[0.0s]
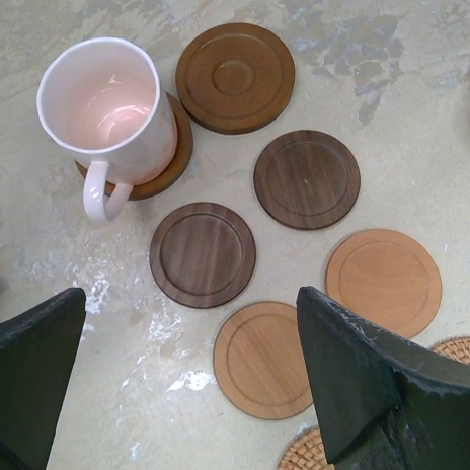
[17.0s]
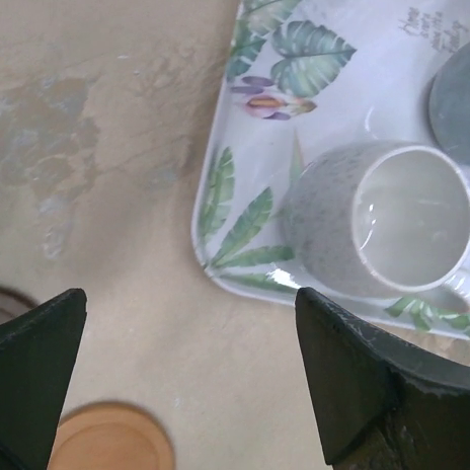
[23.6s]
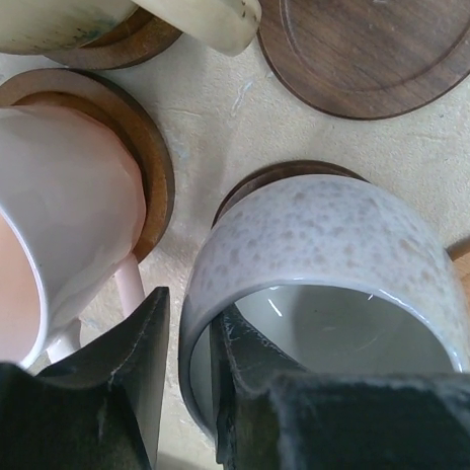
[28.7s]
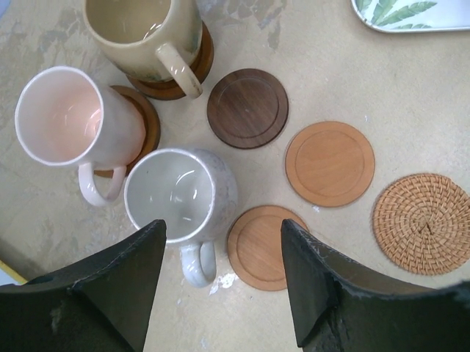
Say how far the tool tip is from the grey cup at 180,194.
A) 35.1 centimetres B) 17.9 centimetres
B) 17.9 centimetres
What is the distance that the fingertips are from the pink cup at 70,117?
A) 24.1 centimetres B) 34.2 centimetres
A) 24.1 centimetres
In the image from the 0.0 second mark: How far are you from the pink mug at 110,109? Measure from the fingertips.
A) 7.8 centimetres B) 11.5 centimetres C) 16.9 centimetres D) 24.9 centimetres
D) 24.9 centimetres
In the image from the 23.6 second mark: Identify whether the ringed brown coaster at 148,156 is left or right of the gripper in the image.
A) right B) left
B) left
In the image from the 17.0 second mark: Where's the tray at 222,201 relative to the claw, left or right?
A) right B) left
A) right
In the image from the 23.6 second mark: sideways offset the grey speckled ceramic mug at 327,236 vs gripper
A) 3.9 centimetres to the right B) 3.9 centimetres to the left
A) 3.9 centimetres to the right
